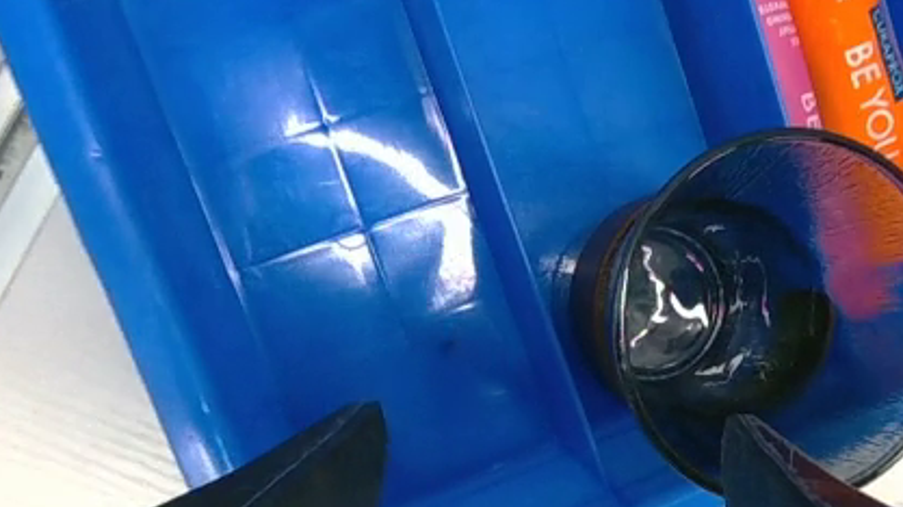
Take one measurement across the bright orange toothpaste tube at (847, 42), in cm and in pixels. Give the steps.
Real size: about 3.1 cm
Edges: (804, 59), (891, 26)
Size in the image = sqrt((891 - 804)^2 + (59 - 26)^2) = 93 px
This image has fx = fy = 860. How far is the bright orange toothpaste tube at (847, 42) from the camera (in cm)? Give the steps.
Distance = focal length * real size / size in the image = 860 * 3.1 / 93 = 28.7 cm
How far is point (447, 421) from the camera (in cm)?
27.5
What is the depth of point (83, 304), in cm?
25.4
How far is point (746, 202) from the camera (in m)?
0.220
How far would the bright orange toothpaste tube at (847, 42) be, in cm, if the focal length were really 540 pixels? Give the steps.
Distance = focal length * real size / size in the image = 540 * 3.1 / 93 = 18.0 cm
